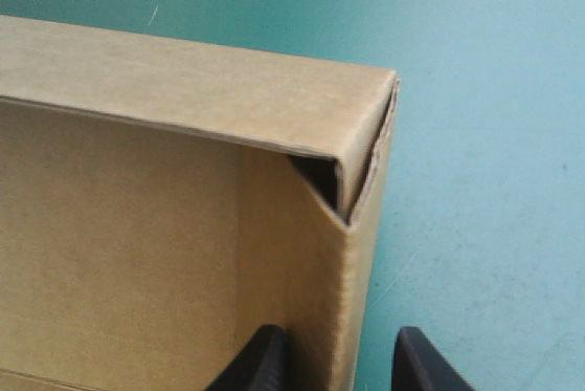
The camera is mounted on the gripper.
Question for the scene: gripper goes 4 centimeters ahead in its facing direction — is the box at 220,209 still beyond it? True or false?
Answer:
true
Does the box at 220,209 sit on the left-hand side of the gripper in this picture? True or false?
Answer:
true
